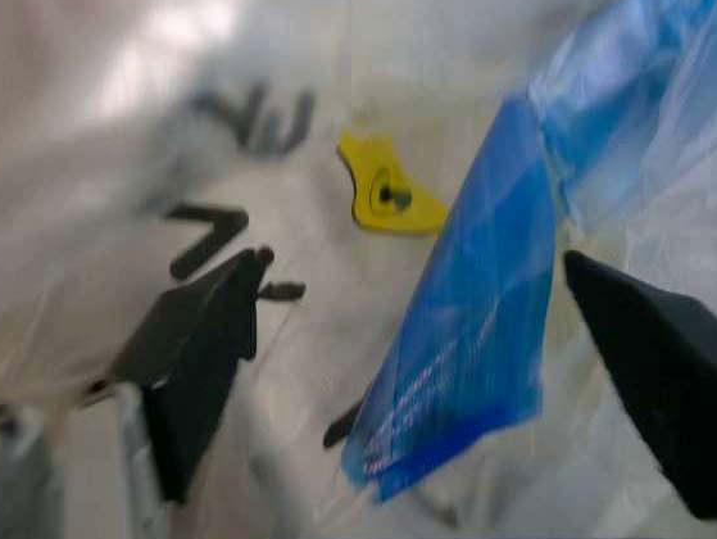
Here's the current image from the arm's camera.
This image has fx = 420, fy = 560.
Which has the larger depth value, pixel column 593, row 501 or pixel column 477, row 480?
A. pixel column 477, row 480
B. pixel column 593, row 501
A

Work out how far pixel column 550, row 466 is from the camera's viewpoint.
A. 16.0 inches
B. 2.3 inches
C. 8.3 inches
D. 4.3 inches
C

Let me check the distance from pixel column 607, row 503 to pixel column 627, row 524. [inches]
0.4 inches

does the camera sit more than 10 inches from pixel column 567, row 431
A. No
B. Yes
A

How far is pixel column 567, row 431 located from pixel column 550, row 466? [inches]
0.7 inches

